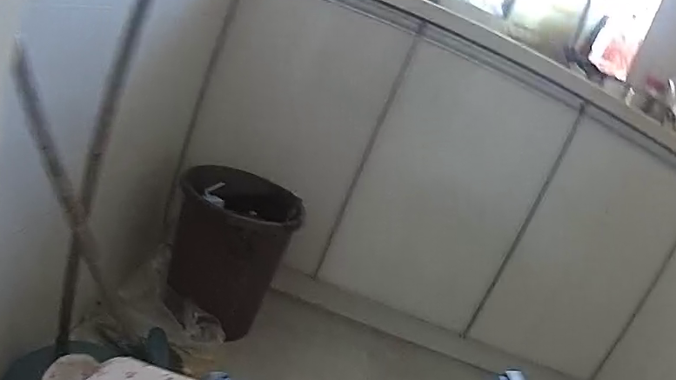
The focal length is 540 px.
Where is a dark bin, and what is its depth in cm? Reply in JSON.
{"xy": [235, 228], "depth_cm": 95.2}
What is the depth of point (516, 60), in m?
1.081
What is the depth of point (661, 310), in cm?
118.8
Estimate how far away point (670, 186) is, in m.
1.164
